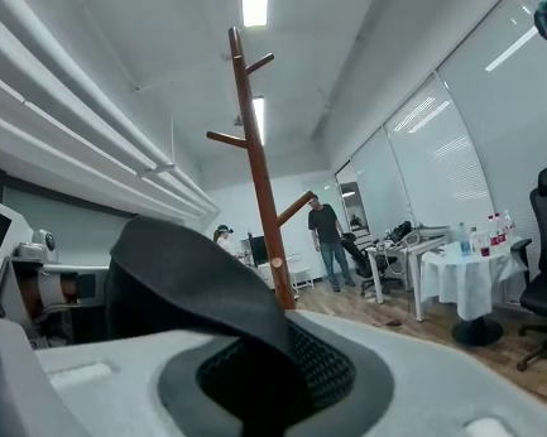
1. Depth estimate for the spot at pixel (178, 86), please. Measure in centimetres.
Roughly 212.7 centimetres.
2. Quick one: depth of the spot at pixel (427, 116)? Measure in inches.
The depth is 65.3 inches.
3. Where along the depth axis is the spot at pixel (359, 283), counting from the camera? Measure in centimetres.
336.3 centimetres.
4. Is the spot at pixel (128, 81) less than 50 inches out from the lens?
no
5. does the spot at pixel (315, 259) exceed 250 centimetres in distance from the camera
yes
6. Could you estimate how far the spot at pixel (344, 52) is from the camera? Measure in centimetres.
About 217.7 centimetres from the camera.
